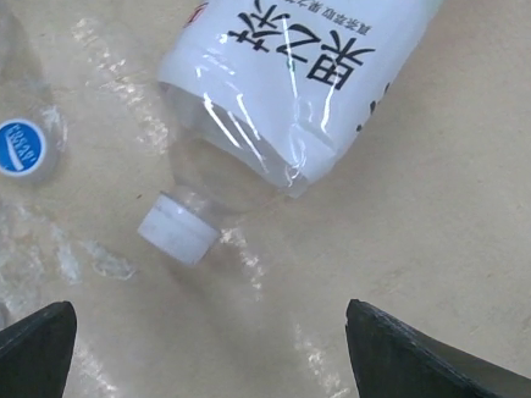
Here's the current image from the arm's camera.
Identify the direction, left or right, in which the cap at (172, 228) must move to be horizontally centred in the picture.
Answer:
right
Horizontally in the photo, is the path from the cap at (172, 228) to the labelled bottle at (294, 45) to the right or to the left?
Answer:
right
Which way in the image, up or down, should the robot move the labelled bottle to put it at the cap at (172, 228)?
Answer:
down
